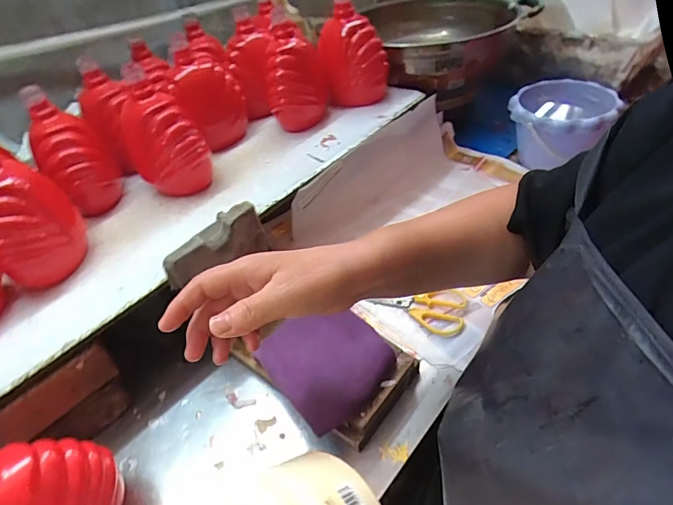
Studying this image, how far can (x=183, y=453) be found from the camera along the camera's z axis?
1.465 feet

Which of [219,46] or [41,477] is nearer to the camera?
[41,477]

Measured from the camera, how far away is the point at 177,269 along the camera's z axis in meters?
0.446

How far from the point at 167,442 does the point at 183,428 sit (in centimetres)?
2.0

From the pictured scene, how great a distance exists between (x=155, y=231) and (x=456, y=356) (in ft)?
1.345

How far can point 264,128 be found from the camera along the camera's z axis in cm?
77.3

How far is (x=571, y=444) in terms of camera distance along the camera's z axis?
0.216m

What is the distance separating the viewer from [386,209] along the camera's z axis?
2.386ft

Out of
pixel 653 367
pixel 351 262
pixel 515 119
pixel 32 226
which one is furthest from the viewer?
pixel 515 119

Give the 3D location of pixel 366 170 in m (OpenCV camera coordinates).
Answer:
(0.048, -0.131, 0.669)

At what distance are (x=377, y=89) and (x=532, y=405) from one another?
61.4 cm

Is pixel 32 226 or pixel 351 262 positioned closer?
pixel 351 262

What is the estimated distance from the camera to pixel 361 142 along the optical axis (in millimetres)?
641

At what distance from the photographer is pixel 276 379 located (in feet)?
1.417

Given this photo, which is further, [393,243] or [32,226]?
[32,226]

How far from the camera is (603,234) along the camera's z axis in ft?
0.880

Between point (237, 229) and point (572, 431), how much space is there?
14.89 inches

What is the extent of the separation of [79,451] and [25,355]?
13.5 cm

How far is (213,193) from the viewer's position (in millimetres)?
603

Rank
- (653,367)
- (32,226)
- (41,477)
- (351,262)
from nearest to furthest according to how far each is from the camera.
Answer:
(653,367) → (351,262) → (41,477) → (32,226)

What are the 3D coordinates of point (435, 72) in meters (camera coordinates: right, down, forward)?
(0.173, -0.314, 0.728)

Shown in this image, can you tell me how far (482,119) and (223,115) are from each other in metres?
0.556

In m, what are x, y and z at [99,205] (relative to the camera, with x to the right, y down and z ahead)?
(-0.347, -0.068, 0.610)
